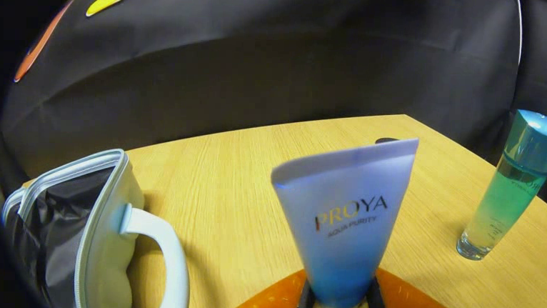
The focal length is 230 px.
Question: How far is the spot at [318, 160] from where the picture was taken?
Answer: About 6.3 centimeters.

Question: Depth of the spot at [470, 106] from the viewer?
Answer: About 38.2 centimeters.

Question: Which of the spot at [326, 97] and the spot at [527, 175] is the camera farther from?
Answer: The spot at [326, 97].

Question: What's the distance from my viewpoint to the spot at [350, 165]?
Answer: About 6.2 centimeters.

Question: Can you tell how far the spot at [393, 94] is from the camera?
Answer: About 37.2 centimeters.

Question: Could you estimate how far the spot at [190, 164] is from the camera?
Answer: About 32.8 centimeters.

